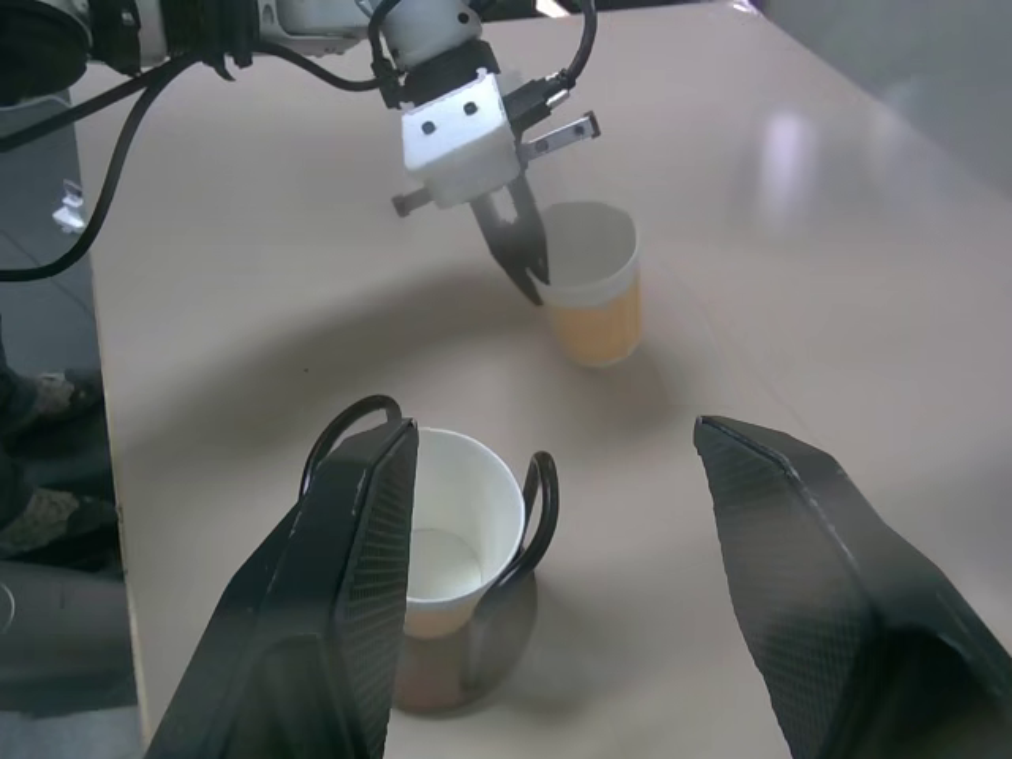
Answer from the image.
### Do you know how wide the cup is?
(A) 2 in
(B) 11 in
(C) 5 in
(A) 2 in

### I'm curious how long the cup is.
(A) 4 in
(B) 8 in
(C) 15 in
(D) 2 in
(A) 4 in

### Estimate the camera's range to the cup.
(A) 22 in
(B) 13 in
(B) 13 in

